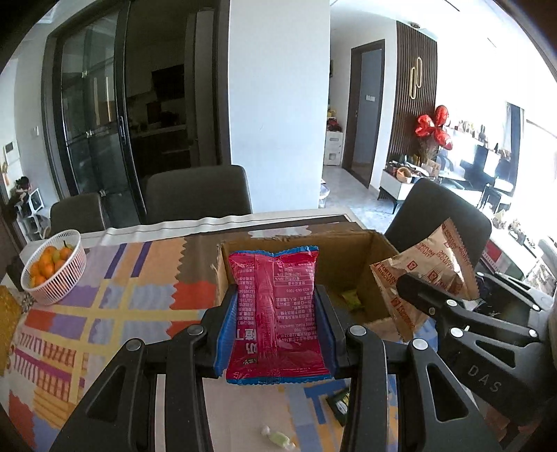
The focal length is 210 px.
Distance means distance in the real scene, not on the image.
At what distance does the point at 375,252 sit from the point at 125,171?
158.8 cm

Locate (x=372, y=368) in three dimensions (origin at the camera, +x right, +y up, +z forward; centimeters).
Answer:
(3.0, -4.1, 5.3)

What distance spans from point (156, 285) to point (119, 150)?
52.65 inches

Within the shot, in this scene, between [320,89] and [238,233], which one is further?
[320,89]

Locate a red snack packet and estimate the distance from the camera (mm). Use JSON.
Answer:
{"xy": [275, 309], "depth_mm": 106}

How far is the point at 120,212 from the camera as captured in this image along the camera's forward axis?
1420 millimetres

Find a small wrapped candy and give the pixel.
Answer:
(277,436)

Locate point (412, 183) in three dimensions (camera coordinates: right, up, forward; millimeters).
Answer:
(1453, 564, 1888)

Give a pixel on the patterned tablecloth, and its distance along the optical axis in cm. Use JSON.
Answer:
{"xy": [104, 313], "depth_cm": 31.1}

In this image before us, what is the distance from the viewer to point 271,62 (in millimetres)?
904

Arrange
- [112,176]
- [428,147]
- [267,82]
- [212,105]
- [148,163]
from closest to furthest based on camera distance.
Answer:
[267,82], [212,105], [112,176], [428,147], [148,163]

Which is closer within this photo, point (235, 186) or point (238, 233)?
point (238, 233)

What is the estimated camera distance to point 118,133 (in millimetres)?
1039

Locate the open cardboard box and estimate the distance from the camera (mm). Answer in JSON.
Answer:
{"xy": [352, 257], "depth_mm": 316}

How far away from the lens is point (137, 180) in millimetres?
1274

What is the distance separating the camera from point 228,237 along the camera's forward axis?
0.53 m

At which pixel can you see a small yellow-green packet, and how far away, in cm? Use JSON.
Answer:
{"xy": [353, 299], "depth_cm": 34.4}

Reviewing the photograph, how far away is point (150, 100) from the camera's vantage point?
7.959ft

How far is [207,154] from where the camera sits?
4.423 feet

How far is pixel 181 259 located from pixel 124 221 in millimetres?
1479

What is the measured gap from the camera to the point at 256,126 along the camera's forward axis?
112.7 cm

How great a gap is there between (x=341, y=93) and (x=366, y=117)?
61.2cm
